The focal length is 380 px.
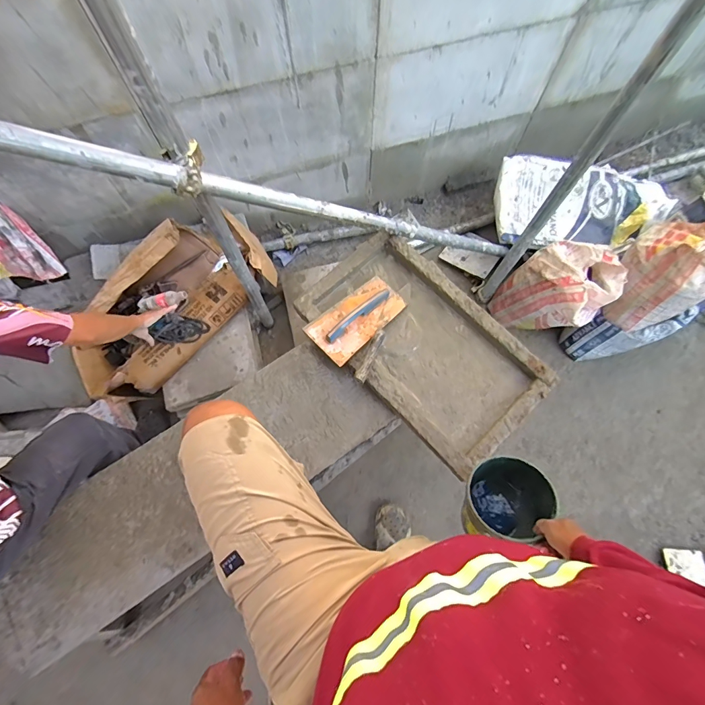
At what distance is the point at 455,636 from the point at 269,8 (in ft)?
4.503

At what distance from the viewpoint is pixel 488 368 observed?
1.101 metres

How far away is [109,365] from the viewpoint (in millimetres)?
1431

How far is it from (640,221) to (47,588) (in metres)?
2.317

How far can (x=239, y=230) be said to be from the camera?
4.728 ft

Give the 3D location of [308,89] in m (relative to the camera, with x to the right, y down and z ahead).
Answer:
(-0.145, -0.863, 1.242)

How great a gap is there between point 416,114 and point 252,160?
65.5 cm

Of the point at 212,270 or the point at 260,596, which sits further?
the point at 212,270

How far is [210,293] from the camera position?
4.493ft

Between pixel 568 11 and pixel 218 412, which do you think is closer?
pixel 218 412

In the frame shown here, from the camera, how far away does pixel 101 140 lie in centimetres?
116.1

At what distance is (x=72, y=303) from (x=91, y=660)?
124.5cm

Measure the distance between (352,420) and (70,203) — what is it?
124.2 centimetres

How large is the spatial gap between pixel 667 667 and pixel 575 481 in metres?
1.509

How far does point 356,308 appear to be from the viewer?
1.123 m

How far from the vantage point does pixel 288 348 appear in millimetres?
1661

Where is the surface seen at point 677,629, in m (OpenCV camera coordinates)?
(0.187, 0.160, 0.218)

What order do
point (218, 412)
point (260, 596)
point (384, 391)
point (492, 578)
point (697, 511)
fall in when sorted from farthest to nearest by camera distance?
point (697, 511)
point (384, 391)
point (218, 412)
point (260, 596)
point (492, 578)

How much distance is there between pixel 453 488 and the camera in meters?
1.396

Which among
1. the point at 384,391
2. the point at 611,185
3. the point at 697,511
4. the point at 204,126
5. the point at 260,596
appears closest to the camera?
the point at 260,596

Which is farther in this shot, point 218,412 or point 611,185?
point 611,185

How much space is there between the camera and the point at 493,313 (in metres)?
1.665

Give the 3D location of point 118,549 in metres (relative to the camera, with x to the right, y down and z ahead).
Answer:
(-0.616, 0.520, 0.996)
